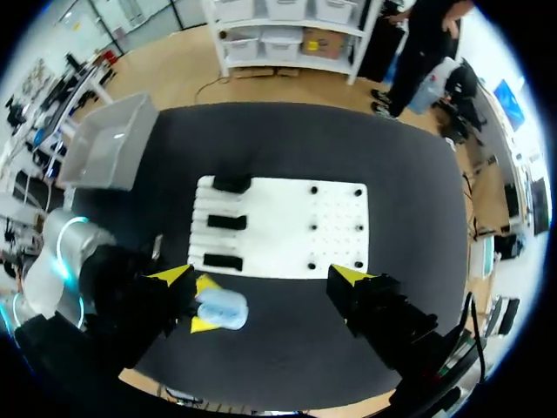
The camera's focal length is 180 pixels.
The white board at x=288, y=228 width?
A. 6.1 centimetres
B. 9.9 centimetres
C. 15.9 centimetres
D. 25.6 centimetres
C. 15.9 centimetres
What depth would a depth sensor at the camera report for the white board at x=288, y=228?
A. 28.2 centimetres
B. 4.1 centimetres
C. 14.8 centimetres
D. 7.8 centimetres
A. 28.2 centimetres
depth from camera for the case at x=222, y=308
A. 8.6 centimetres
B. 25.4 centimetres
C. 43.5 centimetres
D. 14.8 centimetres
D. 14.8 centimetres
